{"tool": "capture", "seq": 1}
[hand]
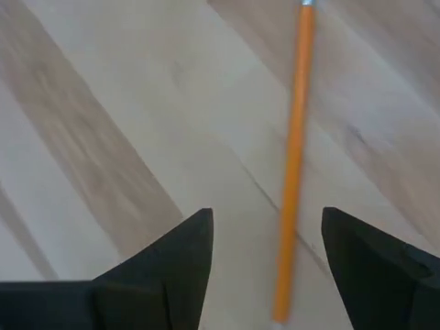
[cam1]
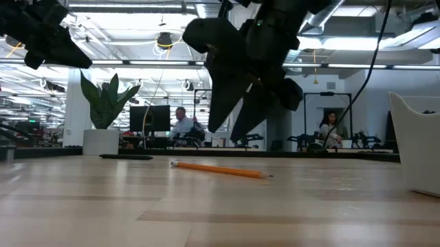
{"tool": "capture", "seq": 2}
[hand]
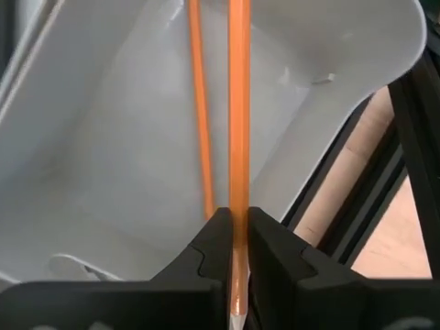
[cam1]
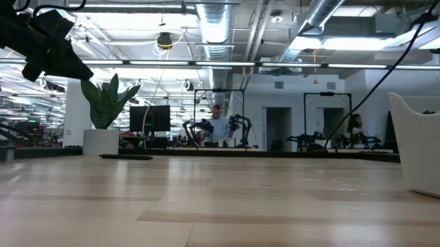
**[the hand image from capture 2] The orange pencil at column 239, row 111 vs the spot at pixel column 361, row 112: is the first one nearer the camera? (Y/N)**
Y

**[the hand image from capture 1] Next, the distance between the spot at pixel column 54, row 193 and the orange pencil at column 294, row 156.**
14.9 centimetres

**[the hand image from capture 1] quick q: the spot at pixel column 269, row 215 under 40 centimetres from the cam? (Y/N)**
Y

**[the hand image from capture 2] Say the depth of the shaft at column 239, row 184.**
10.1 centimetres

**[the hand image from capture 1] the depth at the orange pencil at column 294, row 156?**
14.9 centimetres

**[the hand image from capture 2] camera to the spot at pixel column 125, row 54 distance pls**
18.2 centimetres

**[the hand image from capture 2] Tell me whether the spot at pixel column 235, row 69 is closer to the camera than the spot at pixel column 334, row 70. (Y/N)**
Y

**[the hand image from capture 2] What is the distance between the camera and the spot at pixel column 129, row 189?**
19.7 centimetres

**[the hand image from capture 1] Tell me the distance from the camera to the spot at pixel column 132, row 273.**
6.2 centimetres

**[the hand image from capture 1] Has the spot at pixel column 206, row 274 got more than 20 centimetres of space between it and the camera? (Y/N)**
N

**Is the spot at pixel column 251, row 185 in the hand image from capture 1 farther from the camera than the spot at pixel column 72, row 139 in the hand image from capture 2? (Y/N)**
N

